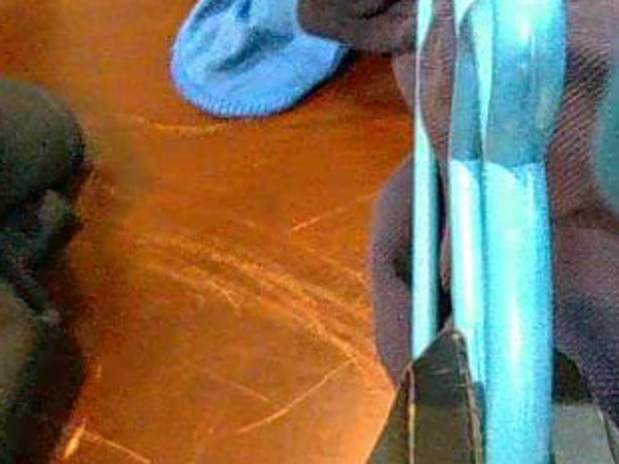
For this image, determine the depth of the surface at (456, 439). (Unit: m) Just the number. 0.078
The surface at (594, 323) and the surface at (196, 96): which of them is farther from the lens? surface at (196, 96)
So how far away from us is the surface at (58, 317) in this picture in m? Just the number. 0.259
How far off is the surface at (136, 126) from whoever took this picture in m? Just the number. 0.328
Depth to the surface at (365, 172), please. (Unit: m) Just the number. 0.260
